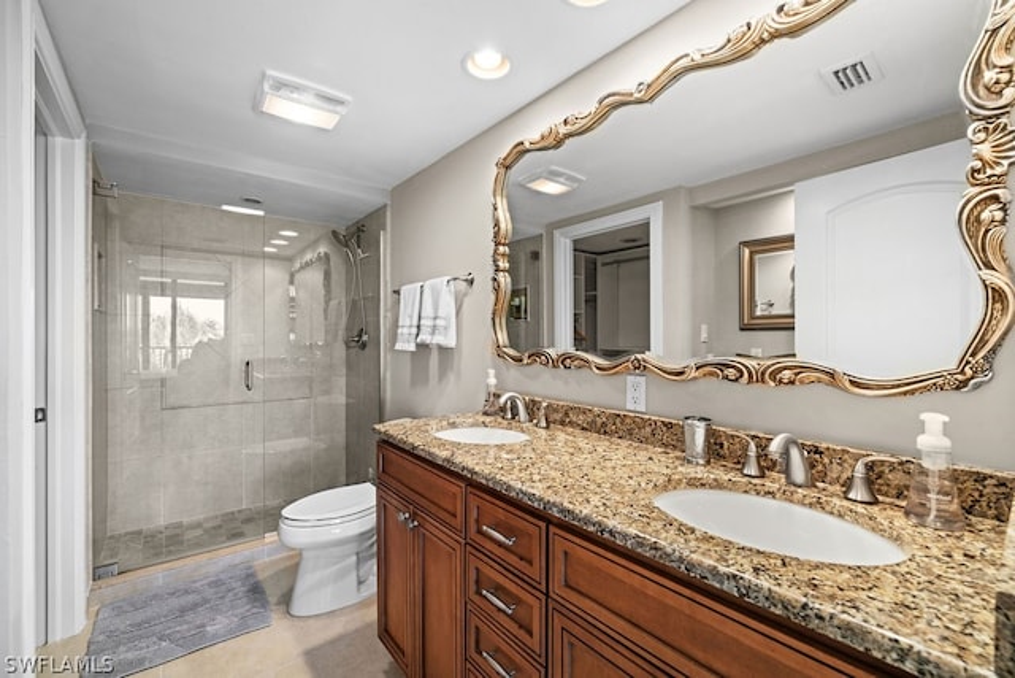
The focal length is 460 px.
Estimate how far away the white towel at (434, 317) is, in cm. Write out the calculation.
Edge pixels: (442, 277), (436, 346)
True size ≈ 35.4 cm
Size in pixels = √((442 - 436)² + (346 - 277)²) = 69 px
Depth = focal length × true size / size in pixels = 460 × 35.4 / 69 = 236.0 cm
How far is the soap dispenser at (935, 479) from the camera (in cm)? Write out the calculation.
Edge pixels: (920, 413), (939, 530)
True size ≈ 22.2 cm
Size in pixels = √((939 - 920)² + (530 - 413)²) = 119 px
Depth = focal length × true size / size in pixels = 460 × 22.2 / 119 = 85.8 cm
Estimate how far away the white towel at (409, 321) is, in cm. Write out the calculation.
Edge pixels: (411, 283), (405, 351)
True size ≈ 37.2 cm
Size in pixels = √((411 - 405)² + (351 - 283)²) = 68 px
Depth = focal length × true size / size in pixels = 460 × 37.2 / 68 = 251.6 cm
